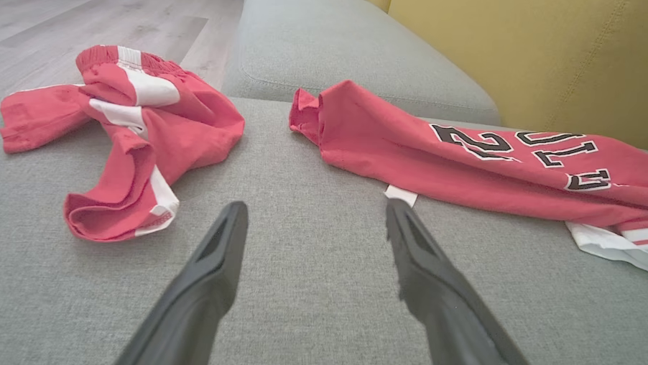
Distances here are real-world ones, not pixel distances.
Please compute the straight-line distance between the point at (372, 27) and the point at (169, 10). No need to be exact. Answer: Roughly 1800 mm in a straight line.
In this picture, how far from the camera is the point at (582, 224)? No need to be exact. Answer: The camera is 300 mm from the point at (582, 224).
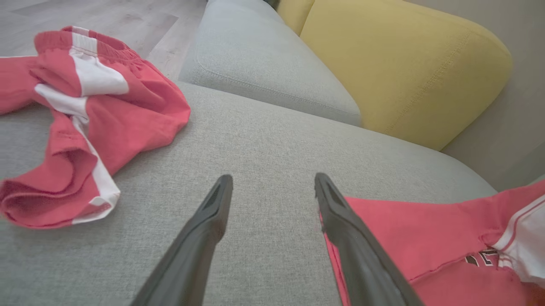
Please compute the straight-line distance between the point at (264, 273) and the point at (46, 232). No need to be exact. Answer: Roughly 153 mm in a straight line.
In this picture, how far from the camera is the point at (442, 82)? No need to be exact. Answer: The camera is 548 mm from the point at (442, 82).
